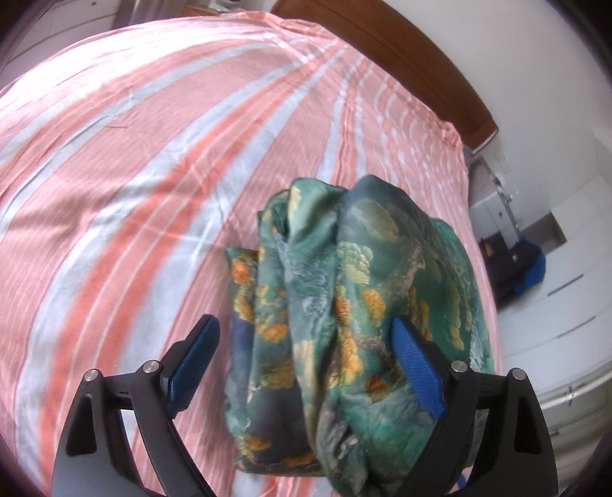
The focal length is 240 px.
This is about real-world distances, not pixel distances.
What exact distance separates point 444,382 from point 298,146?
1.247ft

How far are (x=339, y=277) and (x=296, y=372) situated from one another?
59mm

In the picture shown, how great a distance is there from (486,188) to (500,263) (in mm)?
658

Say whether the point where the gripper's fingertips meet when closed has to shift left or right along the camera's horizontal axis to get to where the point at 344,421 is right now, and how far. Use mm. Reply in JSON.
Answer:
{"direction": "right", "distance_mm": 20}

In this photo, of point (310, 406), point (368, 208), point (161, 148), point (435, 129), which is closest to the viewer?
point (310, 406)

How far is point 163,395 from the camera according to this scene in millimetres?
57

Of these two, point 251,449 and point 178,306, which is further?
point 178,306

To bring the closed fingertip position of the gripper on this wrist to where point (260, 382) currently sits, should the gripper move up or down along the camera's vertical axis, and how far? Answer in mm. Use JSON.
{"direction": "down", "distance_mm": 43}

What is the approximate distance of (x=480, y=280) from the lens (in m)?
0.709

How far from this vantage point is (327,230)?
6.11 inches

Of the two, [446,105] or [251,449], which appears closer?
[251,449]

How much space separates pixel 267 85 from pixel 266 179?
0.977 feet

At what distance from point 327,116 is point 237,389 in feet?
1.918

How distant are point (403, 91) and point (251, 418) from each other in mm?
1683

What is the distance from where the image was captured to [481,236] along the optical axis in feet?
5.690

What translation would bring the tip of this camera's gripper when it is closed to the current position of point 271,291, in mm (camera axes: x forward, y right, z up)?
(23, -21, 11)

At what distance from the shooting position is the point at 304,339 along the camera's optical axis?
123mm

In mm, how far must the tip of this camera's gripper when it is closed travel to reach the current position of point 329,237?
54

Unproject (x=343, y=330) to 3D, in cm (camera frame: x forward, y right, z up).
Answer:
(11.2, 2.0, -3.8)

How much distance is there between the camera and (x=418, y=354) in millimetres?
79

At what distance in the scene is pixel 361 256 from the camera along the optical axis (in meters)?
0.120

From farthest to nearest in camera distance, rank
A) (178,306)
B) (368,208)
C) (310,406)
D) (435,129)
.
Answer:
(435,129) → (178,306) → (368,208) → (310,406)

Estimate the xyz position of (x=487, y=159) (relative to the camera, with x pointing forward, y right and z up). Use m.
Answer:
(1.583, 1.722, 0.894)

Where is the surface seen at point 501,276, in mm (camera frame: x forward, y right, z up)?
(1490, 1689, -180)

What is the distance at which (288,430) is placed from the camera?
0.116m

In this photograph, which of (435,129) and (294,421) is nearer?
(294,421)

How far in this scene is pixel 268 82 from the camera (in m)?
0.419
